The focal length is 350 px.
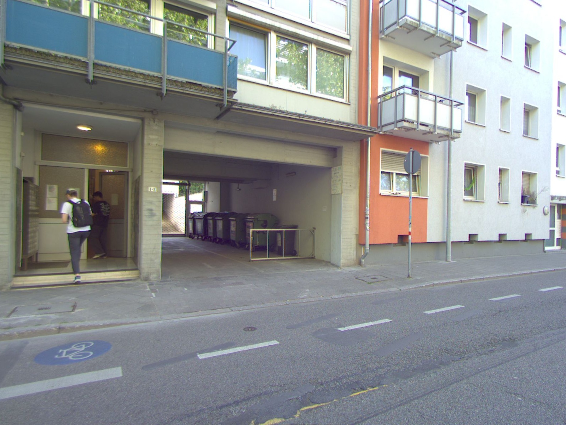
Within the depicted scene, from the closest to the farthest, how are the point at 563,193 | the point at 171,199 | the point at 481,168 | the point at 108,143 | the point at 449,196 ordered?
the point at 108,143 < the point at 449,196 < the point at 481,168 < the point at 563,193 < the point at 171,199

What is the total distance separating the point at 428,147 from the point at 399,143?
1.35 meters

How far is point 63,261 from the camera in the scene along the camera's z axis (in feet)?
27.5

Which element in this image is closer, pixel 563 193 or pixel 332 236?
pixel 332 236

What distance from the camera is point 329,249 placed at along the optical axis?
10.4 metres

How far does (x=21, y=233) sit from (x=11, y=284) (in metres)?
1.07

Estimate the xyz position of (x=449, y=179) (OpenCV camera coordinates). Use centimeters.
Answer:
(584, -113, 1189)

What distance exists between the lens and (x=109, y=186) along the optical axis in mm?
9867

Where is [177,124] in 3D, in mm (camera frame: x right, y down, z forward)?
(-2469, -1985, 8400)

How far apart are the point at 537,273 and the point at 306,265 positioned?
262 inches

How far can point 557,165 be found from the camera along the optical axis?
52.2 ft

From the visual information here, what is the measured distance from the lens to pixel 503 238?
1379 centimetres

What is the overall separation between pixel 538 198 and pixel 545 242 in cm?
267

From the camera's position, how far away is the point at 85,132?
9216 mm

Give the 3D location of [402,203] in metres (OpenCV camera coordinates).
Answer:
(3.81, -0.26, 10.87)

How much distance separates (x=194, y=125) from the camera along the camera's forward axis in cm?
849

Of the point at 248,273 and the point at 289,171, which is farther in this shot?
the point at 289,171

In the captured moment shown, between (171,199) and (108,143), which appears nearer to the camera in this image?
(108,143)

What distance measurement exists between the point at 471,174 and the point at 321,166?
642cm

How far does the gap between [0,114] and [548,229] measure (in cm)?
2061

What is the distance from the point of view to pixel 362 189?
10102 millimetres

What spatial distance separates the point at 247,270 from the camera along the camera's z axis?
28.9 feet

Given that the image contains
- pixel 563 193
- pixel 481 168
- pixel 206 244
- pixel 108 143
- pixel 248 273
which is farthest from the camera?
pixel 563 193
